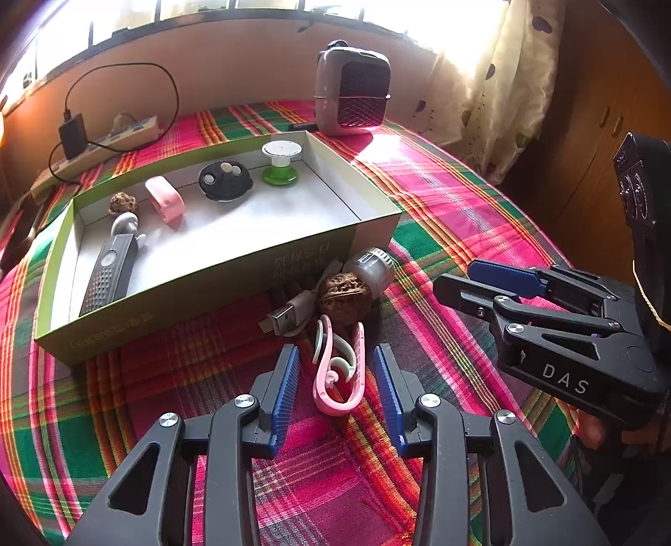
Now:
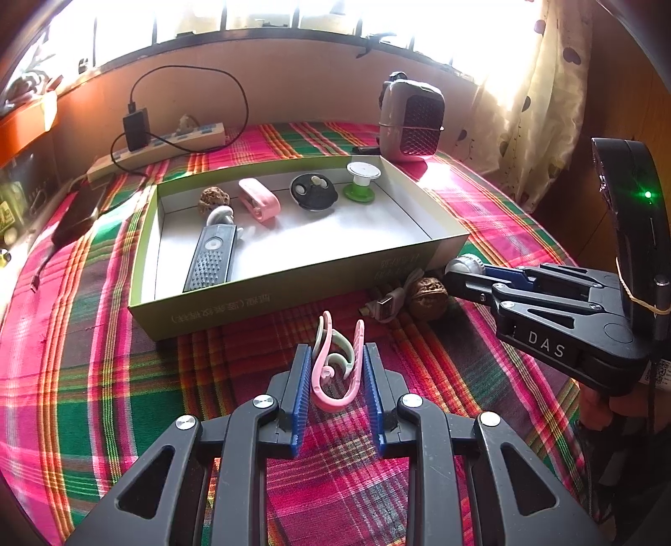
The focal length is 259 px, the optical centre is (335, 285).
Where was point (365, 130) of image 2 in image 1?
[308, 106]
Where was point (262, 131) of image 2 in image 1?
[197, 119]
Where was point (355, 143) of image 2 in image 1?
[293, 121]
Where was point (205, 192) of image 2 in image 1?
[112, 200]
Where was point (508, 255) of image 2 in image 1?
[463, 232]
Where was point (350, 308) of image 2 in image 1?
[245, 318]
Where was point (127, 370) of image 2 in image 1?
[53, 396]
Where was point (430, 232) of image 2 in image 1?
[357, 211]
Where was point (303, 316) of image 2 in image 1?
[194, 331]
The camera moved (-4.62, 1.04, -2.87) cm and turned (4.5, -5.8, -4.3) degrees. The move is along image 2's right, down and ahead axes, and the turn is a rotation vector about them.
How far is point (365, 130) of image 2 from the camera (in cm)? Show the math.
Same point in image 1: (308, 106)
Lens distortion: too large to triangulate
Estimated depth: about 48.2 cm
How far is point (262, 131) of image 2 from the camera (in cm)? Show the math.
Same point in image 1: (197, 119)
Lens distortion: too large to triangulate
Estimated depth: about 40.8 cm
